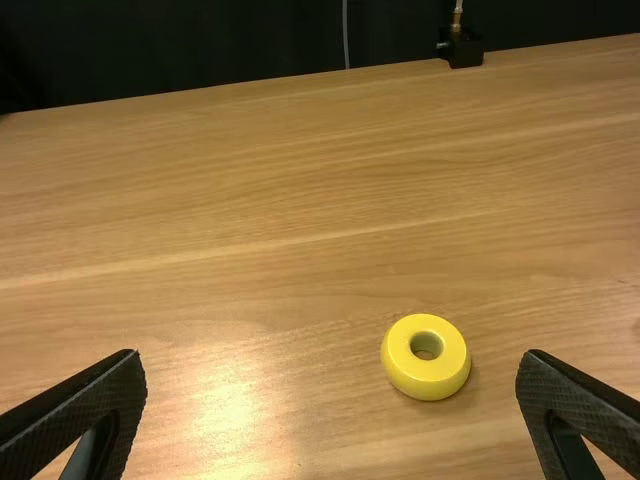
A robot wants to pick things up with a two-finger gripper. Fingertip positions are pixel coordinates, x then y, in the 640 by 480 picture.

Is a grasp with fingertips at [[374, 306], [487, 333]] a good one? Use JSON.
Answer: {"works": false, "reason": "slips"}

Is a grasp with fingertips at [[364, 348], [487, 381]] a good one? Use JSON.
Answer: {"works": true}

